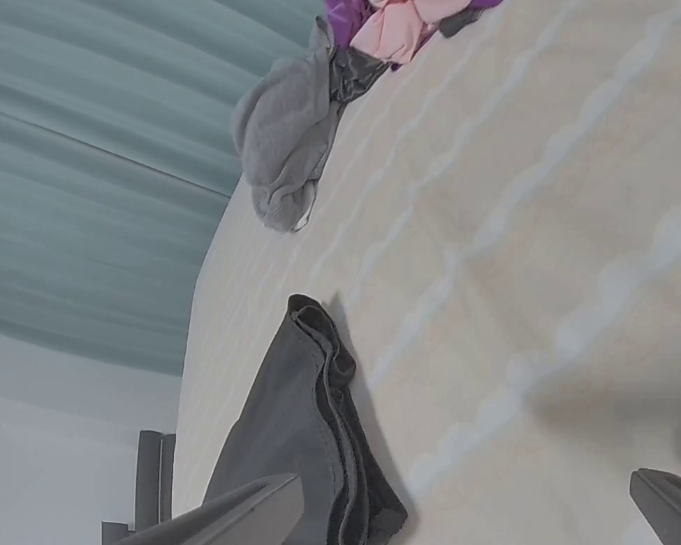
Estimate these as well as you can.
1. Estimate depth: pixel (168, 257). I need it in millimeters.
2046 millimeters.
2. Estimate depth: pixel (619, 15). I need it in millimeters.
133 millimeters.
3. Estimate depth: pixel (462, 543). I need it in millimeters.
130 millimeters.
4. Estimate depth: pixel (633, 223). I need it in millimeters.
106 millimeters.
